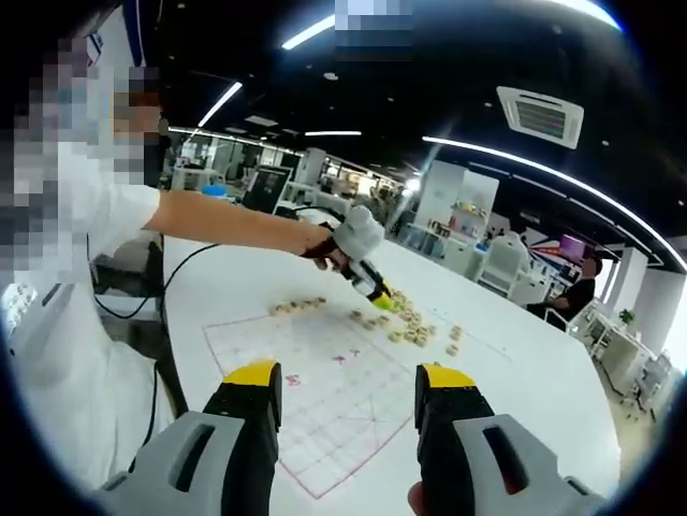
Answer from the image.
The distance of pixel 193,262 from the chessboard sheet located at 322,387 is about 42.8 cm.
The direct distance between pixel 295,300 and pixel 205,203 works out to 26.3 cm.
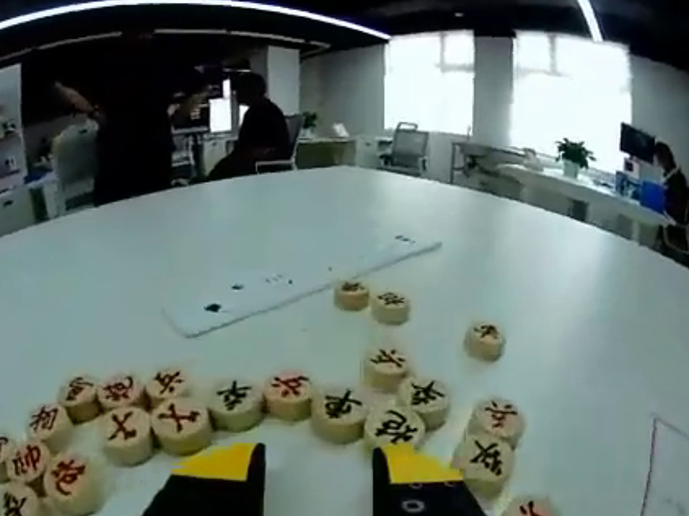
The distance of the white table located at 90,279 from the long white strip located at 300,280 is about 21.4 cm.
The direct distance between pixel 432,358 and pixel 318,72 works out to 717.7 cm.
